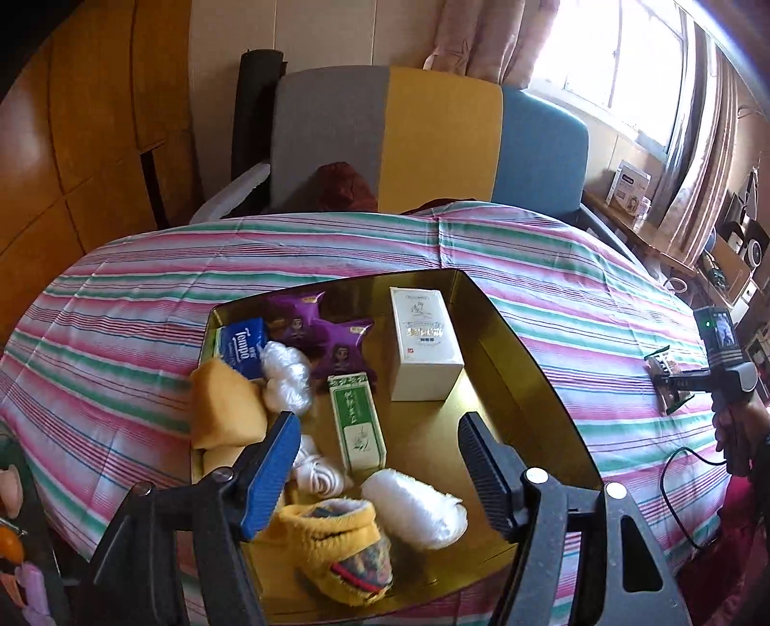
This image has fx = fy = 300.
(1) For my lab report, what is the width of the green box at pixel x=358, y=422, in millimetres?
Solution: approx. 31 mm
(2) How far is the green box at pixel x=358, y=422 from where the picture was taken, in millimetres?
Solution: approx. 206 mm
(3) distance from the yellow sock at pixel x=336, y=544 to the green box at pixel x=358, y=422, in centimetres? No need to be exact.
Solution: approx. 9 cm
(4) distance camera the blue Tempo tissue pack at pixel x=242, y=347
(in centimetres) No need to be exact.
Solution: approx. 25 cm
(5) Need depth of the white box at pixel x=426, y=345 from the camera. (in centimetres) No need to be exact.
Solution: approx. 23 cm
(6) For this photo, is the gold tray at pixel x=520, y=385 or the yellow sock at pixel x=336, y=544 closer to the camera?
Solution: the yellow sock
